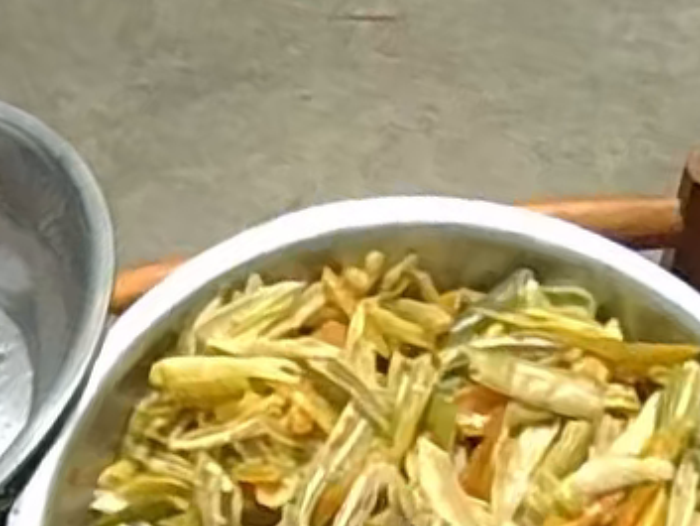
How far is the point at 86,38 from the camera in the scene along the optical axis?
1.43 metres

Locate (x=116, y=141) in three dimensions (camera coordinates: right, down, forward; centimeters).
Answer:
(-26.4, -13.7, 130.3)

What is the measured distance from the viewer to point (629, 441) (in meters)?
0.52

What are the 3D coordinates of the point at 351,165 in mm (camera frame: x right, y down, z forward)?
(1, -107, 1283)

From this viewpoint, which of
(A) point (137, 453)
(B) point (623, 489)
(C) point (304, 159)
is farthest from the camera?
(C) point (304, 159)

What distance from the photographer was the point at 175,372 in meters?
0.54

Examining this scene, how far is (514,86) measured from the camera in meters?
1.36

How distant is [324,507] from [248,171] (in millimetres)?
802

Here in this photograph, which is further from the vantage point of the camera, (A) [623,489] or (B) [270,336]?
(B) [270,336]

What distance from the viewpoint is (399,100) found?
135.0cm

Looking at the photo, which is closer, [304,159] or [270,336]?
[270,336]

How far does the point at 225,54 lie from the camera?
54.91 inches

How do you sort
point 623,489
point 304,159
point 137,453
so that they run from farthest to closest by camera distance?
point 304,159
point 137,453
point 623,489

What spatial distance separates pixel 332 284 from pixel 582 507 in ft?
0.54

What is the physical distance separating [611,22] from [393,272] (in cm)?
93.4

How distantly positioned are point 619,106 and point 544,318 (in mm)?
833

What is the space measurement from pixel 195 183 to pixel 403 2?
39.4 cm

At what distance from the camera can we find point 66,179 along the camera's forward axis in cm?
62.2

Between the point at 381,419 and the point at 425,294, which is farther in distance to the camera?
the point at 425,294

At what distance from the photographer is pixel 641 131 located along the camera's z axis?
1312mm

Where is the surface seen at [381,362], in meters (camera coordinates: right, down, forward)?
(0.014, 0.047, 0.555)

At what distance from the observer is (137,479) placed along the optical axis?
530 millimetres

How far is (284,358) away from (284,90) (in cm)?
84.8
